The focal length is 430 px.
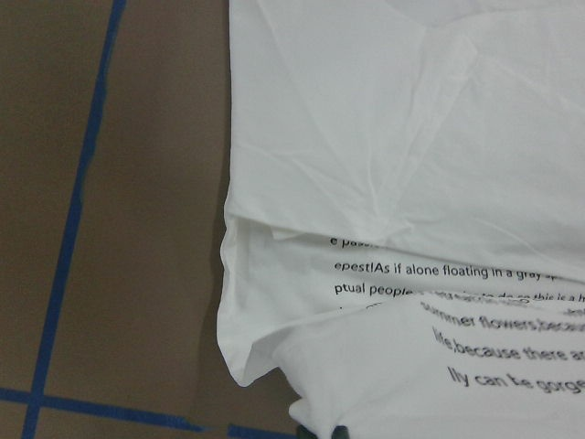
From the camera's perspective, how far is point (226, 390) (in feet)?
1.163

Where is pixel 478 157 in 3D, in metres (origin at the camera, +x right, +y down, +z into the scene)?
(0.159, -0.055, 0.364)

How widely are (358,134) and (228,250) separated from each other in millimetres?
143

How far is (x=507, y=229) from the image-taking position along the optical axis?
1.159ft

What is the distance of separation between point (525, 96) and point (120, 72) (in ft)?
1.135

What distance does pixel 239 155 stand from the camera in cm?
34.9

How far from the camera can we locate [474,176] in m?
0.362

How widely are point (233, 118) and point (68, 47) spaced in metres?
0.145

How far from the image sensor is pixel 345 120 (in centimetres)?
35.3

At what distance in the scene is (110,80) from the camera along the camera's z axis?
34.4 cm

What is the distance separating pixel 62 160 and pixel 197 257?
13.2 centimetres

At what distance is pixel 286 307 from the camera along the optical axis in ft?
1.112

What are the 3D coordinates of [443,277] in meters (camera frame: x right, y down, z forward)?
(0.121, 0.045, 0.341)

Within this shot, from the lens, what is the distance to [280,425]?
14.12 inches

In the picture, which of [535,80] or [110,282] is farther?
[535,80]

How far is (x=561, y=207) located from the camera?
0.361m

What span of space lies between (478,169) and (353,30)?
15.9 centimetres

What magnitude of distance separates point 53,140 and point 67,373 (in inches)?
7.38

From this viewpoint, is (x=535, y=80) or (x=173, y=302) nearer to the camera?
(x=173, y=302)

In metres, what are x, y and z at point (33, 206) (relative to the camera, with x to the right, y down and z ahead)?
(-0.206, -0.013, 0.337)
